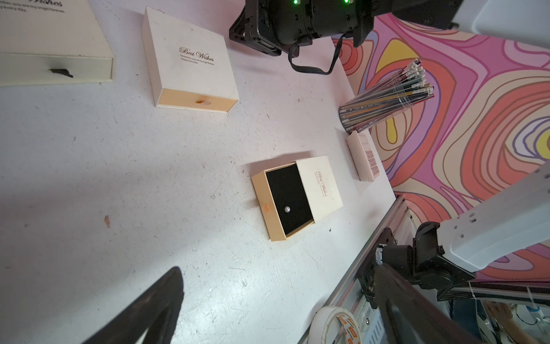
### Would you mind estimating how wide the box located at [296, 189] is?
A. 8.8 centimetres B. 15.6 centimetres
A

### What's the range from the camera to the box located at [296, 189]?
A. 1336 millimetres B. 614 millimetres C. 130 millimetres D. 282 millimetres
D

